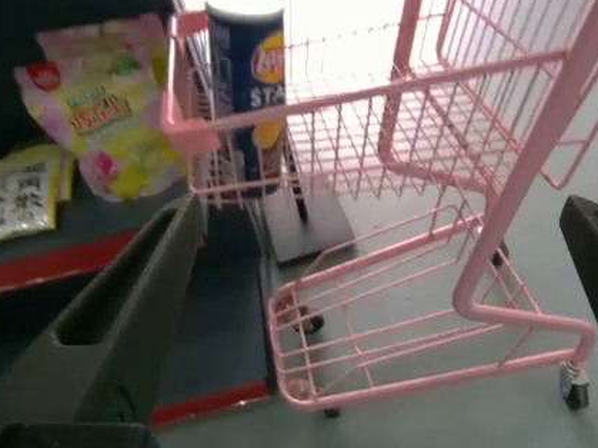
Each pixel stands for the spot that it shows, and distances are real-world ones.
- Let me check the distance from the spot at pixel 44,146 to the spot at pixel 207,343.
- That's roughly 46.7 centimetres.
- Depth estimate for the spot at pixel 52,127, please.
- About 65.2 centimetres.
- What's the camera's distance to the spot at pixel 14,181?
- Looks like 74.6 centimetres.
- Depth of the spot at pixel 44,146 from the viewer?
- The camera is 81.1 centimetres from the spot at pixel 44,146.
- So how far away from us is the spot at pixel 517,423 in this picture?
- The camera is 87.8 centimetres from the spot at pixel 517,423.
